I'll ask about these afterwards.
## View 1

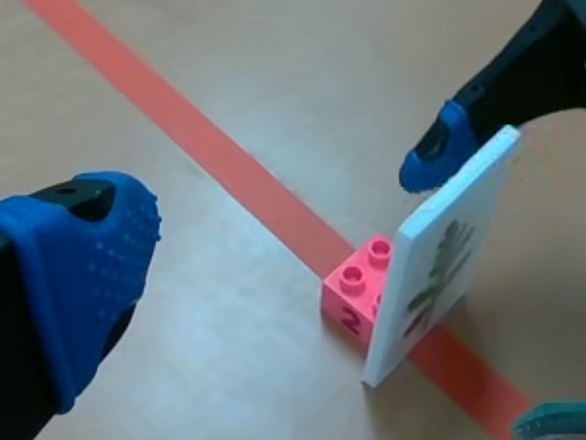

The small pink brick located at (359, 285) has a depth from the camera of 27.1 centimetres.
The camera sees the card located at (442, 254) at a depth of 23.0 centimetres.
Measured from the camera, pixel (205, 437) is 26.0 centimetres away.
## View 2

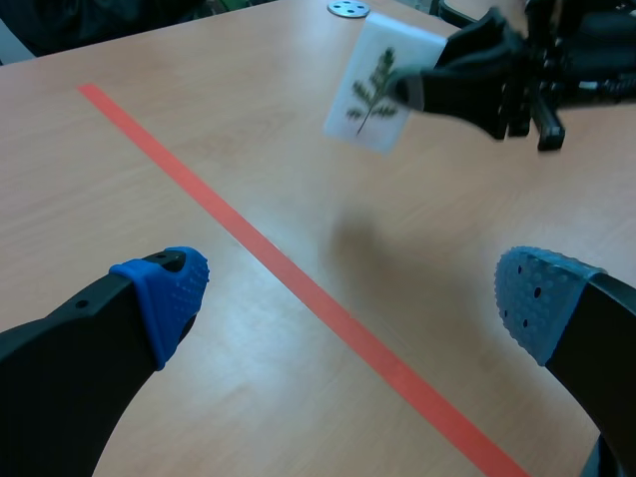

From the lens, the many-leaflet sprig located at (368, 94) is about 29.2 centimetres away.
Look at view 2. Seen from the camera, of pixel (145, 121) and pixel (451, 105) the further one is pixel (145, 121).
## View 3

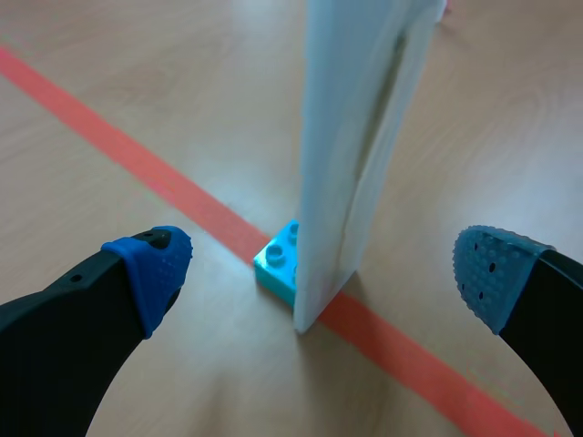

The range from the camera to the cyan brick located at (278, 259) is 15.7 centimetres.
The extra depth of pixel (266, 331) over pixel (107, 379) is 7.7 centimetres.
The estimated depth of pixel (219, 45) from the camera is 27.7 centimetres.
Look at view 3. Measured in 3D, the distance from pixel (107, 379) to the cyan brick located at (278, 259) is 8.4 centimetres.
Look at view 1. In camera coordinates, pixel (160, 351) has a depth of 27.7 centimetres.
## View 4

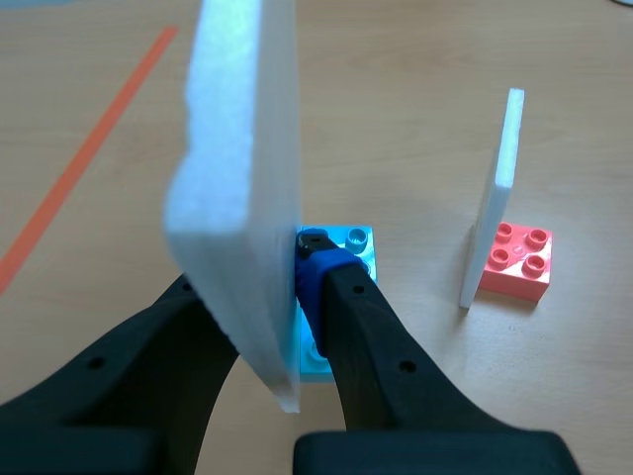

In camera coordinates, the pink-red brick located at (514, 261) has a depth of 19.3 centimetres.
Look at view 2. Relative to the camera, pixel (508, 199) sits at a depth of 37.9 centimetres.
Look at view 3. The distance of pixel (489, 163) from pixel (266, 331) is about 16.9 centimetres.
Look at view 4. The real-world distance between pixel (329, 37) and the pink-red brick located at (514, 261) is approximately 30.3 centimetres.
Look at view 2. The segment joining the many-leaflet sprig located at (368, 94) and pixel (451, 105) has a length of 6.3 centimetres.
